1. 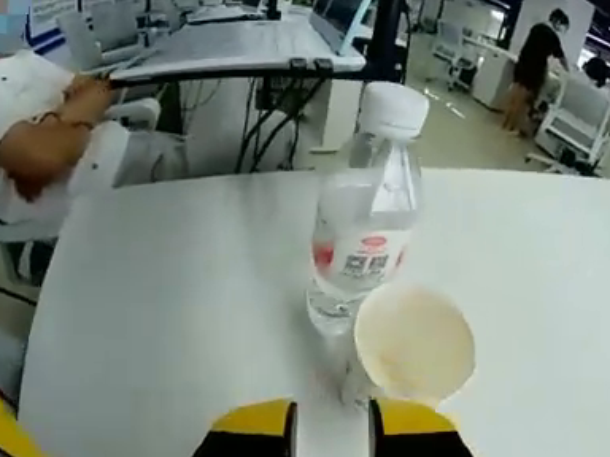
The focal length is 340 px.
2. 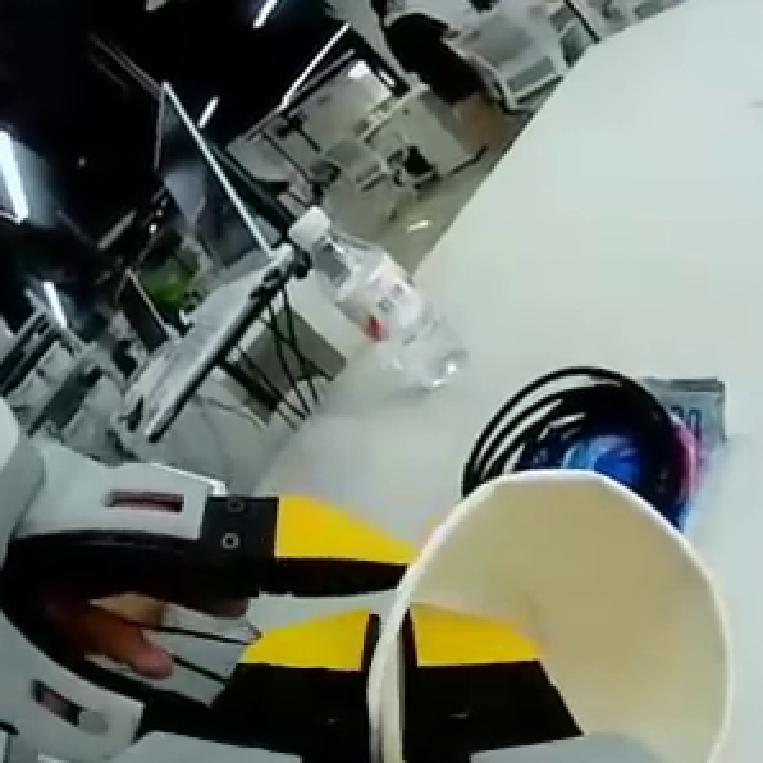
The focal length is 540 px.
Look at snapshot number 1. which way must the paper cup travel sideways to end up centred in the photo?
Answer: Left.
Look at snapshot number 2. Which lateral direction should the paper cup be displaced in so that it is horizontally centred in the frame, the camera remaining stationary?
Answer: Left.
